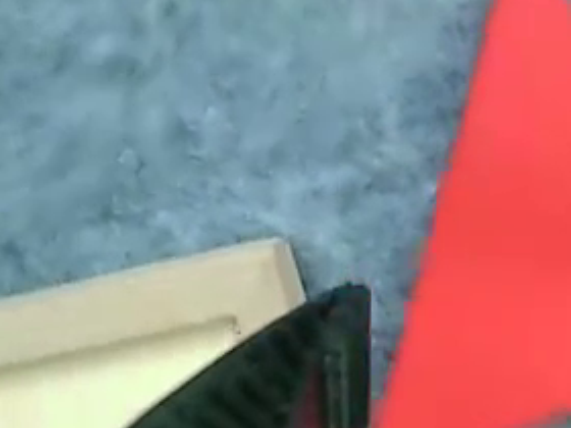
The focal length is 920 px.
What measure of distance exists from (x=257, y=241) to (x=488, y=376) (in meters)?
0.043

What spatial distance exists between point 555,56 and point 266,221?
0.055m

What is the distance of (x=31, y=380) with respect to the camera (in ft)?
0.553

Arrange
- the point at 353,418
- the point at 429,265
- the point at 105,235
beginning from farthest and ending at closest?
the point at 105,235 → the point at 429,265 → the point at 353,418

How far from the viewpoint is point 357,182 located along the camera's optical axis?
149 mm

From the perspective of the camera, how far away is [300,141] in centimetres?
15.0

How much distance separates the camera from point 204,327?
15.6 centimetres

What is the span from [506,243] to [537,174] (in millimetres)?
12

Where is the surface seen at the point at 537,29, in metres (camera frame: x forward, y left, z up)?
(0.129, -0.036, 0.027)

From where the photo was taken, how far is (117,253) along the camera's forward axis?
164mm

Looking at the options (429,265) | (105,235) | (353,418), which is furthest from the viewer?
(105,235)

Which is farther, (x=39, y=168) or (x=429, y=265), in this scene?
(x=39, y=168)

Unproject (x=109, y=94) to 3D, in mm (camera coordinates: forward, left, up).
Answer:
(157, 29, 20)

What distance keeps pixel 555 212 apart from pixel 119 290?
0.071m

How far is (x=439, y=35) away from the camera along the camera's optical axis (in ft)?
0.456

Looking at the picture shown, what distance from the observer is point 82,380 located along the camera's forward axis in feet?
0.544

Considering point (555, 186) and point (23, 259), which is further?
point (23, 259)

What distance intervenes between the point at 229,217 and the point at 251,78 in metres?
0.024

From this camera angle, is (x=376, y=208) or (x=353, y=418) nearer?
(x=353, y=418)

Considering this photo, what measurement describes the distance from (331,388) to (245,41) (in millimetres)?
61

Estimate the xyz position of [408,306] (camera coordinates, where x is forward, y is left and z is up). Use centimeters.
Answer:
(14.6, -1.9, -1.5)

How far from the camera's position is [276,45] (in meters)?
0.147

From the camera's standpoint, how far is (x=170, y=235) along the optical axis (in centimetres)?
16.1
